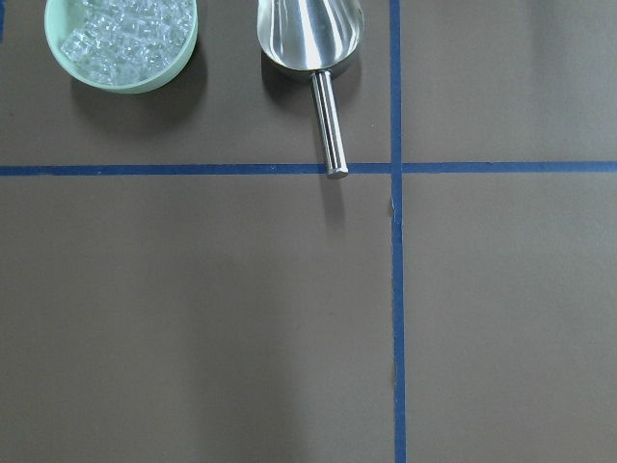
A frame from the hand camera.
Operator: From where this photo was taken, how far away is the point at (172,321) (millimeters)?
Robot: The point at (172,321) sits about 420 mm away.
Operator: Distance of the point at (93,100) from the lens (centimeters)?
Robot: The depth is 44.0 cm.
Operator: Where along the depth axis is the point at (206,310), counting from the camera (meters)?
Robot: The depth is 0.420 m.
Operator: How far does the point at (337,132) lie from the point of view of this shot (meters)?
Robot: It's roughly 0.376 m from the lens.
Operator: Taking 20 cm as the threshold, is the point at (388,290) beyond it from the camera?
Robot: Yes.
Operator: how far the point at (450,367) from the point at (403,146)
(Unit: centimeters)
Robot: Around 21.0 cm, point to point.
